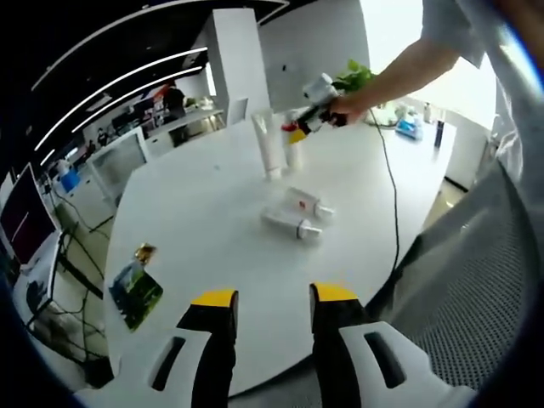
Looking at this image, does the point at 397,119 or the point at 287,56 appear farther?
the point at 287,56

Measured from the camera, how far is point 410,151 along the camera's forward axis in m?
0.530

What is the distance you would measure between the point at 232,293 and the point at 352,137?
0.754 metres

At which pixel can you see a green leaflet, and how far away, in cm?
(136,287), 24.7 cm

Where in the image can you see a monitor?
[20,223]

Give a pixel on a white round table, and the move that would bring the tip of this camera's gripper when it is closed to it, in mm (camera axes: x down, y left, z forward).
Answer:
(195,212), offset (-28, 191, 287)

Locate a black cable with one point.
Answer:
(396,220)

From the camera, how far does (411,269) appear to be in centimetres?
21.6

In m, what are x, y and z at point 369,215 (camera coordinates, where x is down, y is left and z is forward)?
(0.024, -0.188, 0.325)

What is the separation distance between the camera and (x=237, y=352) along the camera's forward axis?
17.0 cm

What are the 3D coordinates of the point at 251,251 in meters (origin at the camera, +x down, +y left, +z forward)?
(0.082, 0.042, 0.303)

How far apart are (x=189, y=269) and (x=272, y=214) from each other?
18.6 cm

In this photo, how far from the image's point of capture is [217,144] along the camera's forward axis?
82.4 cm

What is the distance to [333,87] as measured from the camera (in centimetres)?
35.3

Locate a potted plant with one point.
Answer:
[355,76]

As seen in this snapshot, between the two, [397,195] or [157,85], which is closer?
[397,195]

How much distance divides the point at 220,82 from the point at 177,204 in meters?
2.786

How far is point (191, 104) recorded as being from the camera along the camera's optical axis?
414.1 centimetres

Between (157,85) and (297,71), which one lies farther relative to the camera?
(157,85)

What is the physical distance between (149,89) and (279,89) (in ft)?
13.256

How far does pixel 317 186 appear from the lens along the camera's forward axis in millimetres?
424

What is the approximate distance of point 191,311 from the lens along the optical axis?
7.1 cm
